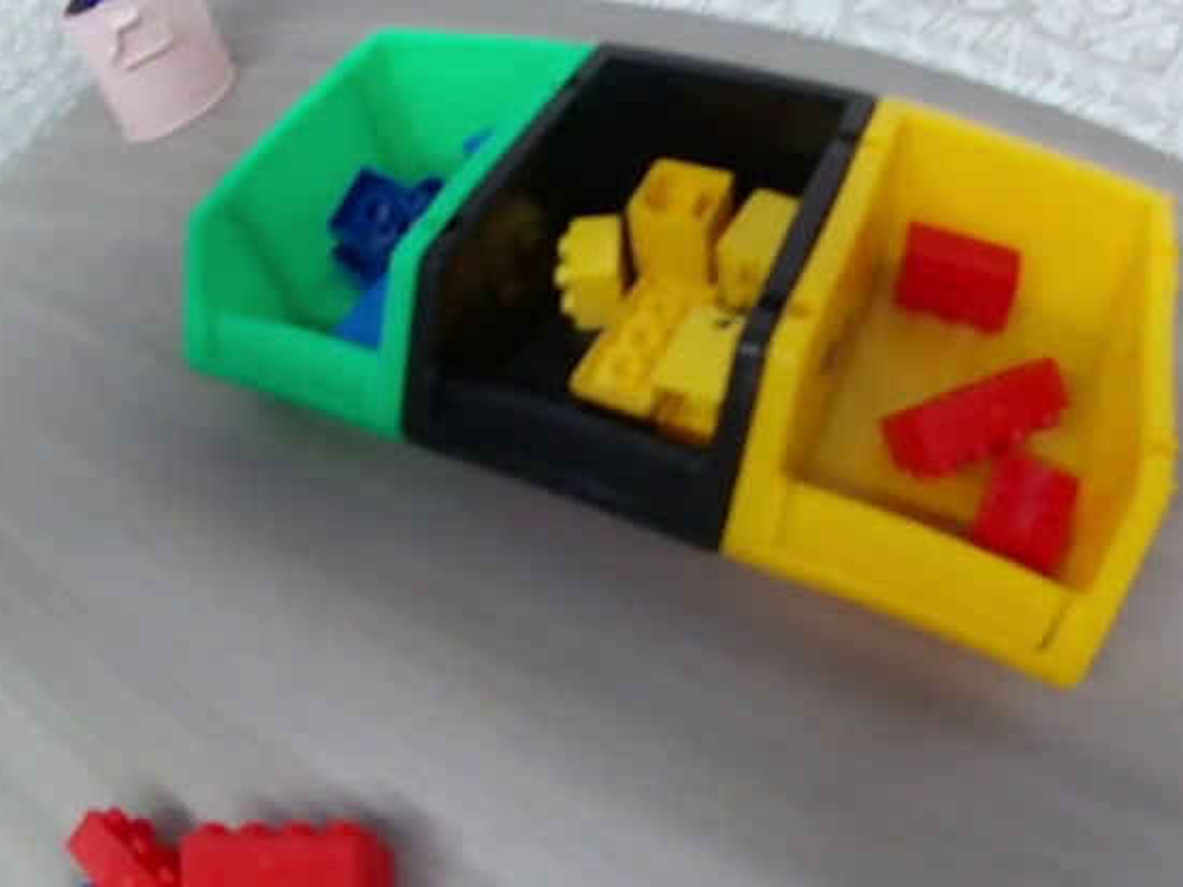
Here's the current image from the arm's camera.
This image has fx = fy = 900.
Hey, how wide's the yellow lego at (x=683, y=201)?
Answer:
I'd estimate 0.037 m.
